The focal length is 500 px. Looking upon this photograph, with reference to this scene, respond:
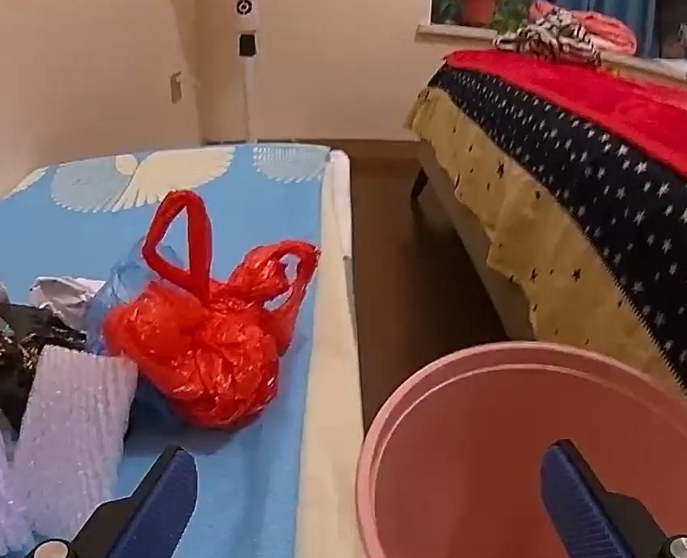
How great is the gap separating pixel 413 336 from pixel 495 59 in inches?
22.73

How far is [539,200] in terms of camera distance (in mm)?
545

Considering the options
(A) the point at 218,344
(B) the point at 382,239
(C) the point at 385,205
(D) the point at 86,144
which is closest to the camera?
(A) the point at 218,344

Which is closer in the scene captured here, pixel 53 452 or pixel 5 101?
pixel 53 452

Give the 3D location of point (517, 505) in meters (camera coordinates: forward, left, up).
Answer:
(0.372, -0.147, -0.190)

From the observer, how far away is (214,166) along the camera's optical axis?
2.013 feet

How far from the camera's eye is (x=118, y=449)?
0.191 meters

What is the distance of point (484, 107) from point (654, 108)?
0.319 m

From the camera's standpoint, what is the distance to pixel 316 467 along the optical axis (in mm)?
219

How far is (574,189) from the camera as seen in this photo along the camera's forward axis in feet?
1.525

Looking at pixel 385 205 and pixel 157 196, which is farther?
pixel 385 205

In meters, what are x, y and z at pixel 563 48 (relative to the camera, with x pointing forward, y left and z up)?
(0.909, -0.460, 0.503)

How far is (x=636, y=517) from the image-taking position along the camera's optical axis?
0.071 meters

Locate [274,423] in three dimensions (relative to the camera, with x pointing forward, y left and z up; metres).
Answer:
(0.240, 0.035, -0.071)

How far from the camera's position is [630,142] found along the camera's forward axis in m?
0.388

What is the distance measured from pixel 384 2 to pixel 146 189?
1.259m

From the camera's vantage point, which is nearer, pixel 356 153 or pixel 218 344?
pixel 218 344

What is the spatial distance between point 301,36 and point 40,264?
4.392 feet

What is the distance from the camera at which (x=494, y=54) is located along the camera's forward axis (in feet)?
3.167

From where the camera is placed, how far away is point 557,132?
0.508m

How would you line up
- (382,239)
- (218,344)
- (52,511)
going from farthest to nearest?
(382,239) → (218,344) → (52,511)

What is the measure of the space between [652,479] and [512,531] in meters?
0.150

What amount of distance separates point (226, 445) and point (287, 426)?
0.106ft
